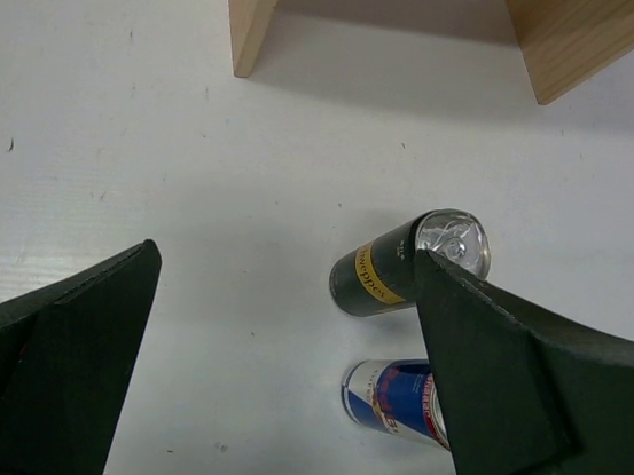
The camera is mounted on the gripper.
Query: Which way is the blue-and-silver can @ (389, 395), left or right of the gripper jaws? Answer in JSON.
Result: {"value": "right"}
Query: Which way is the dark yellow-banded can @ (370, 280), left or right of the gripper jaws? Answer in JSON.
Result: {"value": "right"}
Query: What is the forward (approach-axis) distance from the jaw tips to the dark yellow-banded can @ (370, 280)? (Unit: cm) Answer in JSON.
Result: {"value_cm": 7.9}
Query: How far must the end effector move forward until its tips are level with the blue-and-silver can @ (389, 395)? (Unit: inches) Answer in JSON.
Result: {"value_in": 0.4}
